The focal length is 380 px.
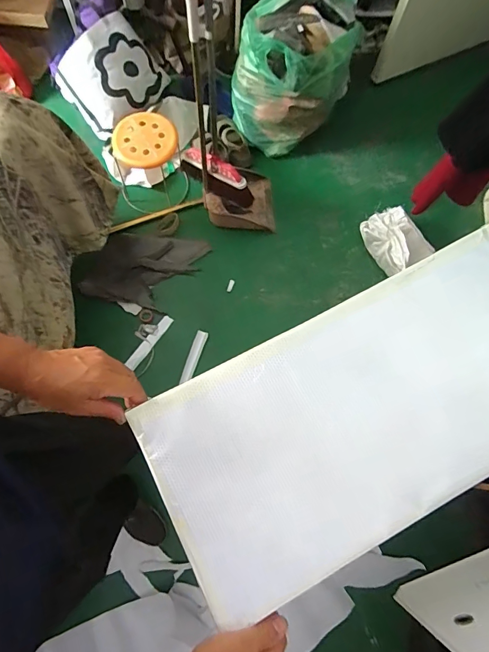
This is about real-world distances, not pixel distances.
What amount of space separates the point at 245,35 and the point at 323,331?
1.449 metres

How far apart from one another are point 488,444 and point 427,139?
177.0 centimetres

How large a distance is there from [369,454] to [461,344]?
208 mm

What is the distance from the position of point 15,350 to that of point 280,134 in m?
1.586

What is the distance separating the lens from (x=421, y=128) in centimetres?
188.3

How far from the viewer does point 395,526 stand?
43.0cm

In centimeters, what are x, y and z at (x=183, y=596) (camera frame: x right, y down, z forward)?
(-19.7, 86.2, 112.3)

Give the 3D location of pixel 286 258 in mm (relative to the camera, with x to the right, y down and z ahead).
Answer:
(158, -258, 1597)

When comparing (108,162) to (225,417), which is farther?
(108,162)

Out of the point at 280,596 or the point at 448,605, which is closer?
the point at 280,596

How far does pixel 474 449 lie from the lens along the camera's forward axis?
48.1cm

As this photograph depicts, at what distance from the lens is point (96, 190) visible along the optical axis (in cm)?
128.7

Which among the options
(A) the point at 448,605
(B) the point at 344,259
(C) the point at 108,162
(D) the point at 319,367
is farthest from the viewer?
(C) the point at 108,162

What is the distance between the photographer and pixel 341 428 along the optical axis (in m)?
0.474

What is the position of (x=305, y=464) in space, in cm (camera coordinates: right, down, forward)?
(7.0, 16.9, 44.8)

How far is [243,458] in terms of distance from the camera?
451mm

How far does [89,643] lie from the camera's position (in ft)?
3.263

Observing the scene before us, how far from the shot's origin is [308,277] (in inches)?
61.10

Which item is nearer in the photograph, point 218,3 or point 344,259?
point 344,259

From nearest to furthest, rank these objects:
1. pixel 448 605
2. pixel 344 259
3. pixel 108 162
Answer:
pixel 448 605 < pixel 344 259 < pixel 108 162

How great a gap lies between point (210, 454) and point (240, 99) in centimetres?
163.8

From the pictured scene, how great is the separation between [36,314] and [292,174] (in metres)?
1.285

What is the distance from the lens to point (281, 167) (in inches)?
72.13
